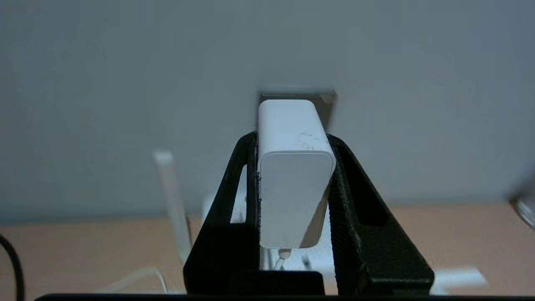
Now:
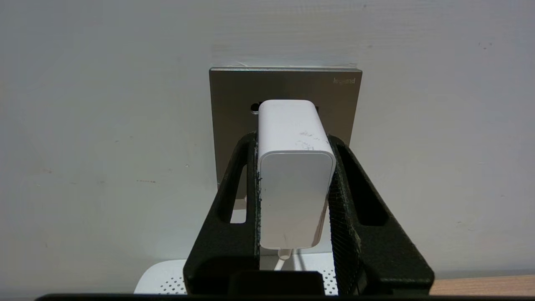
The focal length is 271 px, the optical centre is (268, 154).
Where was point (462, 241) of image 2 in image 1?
[405, 184]
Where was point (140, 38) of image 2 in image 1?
[233, 73]
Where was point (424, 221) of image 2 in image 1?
[383, 172]
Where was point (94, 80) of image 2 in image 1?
[204, 94]
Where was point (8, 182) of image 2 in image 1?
[144, 150]
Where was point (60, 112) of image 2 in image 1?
[182, 111]
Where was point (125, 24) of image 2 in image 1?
[227, 66]
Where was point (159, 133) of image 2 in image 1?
[236, 122]
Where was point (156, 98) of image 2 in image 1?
[237, 104]
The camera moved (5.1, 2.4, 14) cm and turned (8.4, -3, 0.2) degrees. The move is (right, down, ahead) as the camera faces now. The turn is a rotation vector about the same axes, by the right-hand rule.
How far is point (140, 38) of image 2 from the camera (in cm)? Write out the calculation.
In image 1: (233, 73)
Lens distortion: small
Without the rotation = (233, 73) rotated by (-8.4, 3, -0.2) degrees = (248, 115)
Disparity in x = 248 − 140 = 108 px
Pixels from centre = 248 − 268 = -20 px
Depth = (focal length × move right − pixels from centre × move ahead) ÷ disparity = (271 × 5.1 − (-20) × 14) ÷ 108 = (1382.1 − (-280)) ÷ 108 = 1662.1 ÷ 108 = 15.4 cm
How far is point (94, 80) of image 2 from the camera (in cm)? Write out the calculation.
In image 1: (204, 94)
Lens distortion: small
Without the rotation = (204, 94) rotated by (-8.4, 3, -0.2) degrees = (220, 135)
Disparity in x = 220 − 94 = 126 px
Pixels from centre = 220 − 268 = -48 px
Depth = (focal length × move right − pixels from centre × move ahead) ÷ disparity = (271 × 5.1 − (-48) × 14) ÷ 126 = (1382.1 − (-672)) ÷ 126 = 2054.1 ÷ 126 = 16.3 cm
